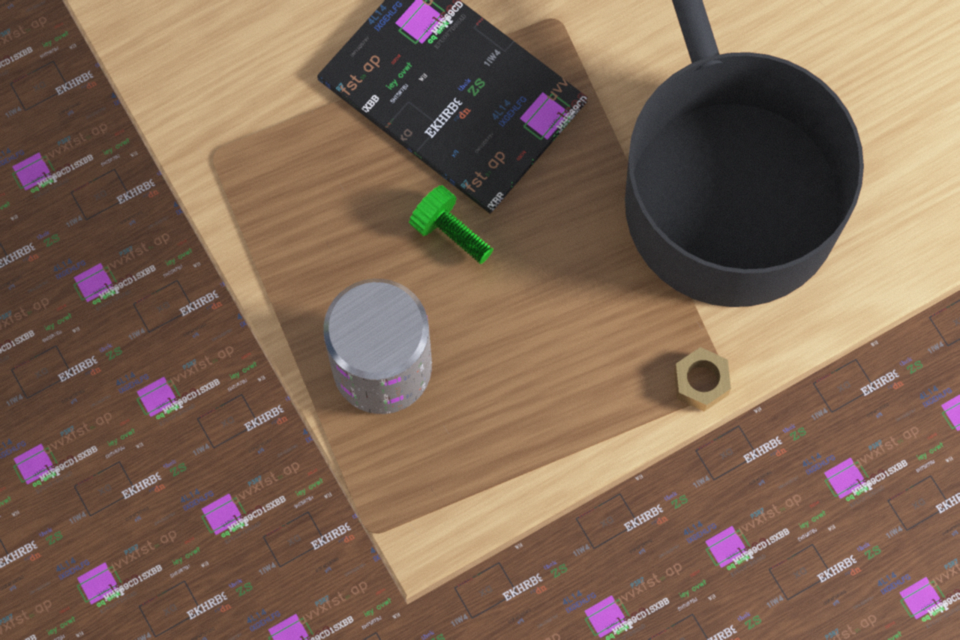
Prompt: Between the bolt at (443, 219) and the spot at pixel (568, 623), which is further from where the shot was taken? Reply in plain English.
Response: The spot at pixel (568, 623) is farther.

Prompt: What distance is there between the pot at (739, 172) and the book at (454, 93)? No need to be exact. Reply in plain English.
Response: Somewhere around 0.2 meters.

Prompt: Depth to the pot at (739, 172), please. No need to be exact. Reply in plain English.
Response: That's 1.8 meters.

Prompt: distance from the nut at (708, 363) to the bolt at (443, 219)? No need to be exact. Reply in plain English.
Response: Estimated: 0.2 meters.

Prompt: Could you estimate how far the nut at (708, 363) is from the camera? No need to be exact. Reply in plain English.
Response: I'd say 1.8 meters.

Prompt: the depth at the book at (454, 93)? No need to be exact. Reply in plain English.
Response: Approximately 1.8 meters.

